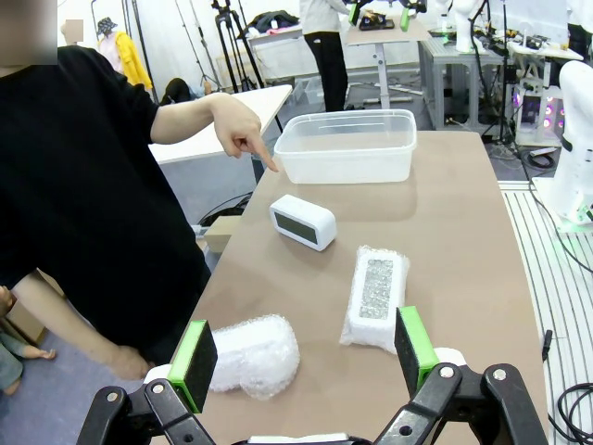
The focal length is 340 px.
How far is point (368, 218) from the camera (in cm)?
68.5
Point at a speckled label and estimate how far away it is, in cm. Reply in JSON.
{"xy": [374, 296], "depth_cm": 48.0}
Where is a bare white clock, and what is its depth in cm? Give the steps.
Position in the image: (304, 221)
Edge pixels: (271, 206), (335, 236)
Size in the image = sqrt((335 - 271)^2 + (236 - 206)^2) = 71 px
Real size ≈ 14.0 cm
Distance = focal length * real size / size in the image = 340 * 14.0 / 71 = 67.0 cm
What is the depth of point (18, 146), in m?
0.371
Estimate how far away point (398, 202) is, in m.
0.704
